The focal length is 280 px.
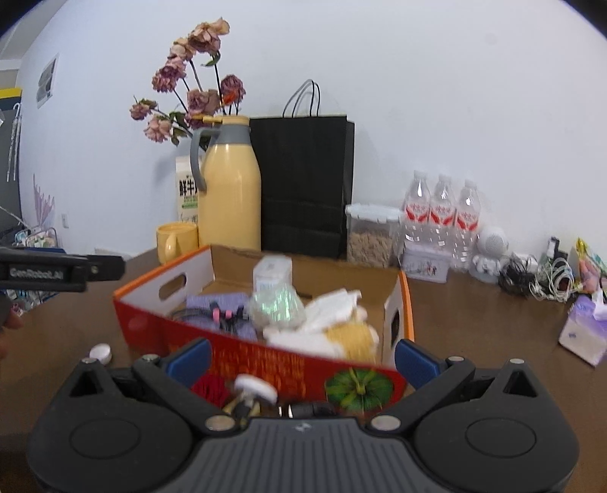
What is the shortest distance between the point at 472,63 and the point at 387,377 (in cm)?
75.2

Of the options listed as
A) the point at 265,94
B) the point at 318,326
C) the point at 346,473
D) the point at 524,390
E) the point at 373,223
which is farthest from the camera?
the point at 265,94

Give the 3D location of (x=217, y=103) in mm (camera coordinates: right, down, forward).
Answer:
(-200, -392, 546)

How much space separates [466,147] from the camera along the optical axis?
55.9 centimetres

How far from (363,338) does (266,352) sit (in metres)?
0.098

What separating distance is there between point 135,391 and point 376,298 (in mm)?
401

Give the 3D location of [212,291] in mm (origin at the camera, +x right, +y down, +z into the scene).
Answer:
(-159, 31, 470)

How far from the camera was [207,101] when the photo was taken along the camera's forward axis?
52.5cm

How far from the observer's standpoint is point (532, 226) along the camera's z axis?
0.557 m

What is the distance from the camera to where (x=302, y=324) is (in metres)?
0.296

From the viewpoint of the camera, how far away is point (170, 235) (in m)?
0.534

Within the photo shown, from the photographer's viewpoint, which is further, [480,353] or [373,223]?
[373,223]

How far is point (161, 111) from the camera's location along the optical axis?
31.07 inches

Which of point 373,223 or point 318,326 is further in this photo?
point 373,223

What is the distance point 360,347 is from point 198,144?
0.456 meters

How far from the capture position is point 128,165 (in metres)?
0.919

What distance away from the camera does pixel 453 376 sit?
7.6cm

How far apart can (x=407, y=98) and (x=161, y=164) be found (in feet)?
2.687

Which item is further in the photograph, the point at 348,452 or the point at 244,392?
the point at 244,392

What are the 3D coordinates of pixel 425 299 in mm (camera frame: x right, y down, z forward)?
(224, 48, 491)

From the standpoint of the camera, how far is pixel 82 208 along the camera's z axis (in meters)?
1.117

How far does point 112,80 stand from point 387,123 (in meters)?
1.177

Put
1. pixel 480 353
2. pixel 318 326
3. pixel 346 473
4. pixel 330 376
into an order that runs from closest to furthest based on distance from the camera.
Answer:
1. pixel 346 473
2. pixel 330 376
3. pixel 318 326
4. pixel 480 353
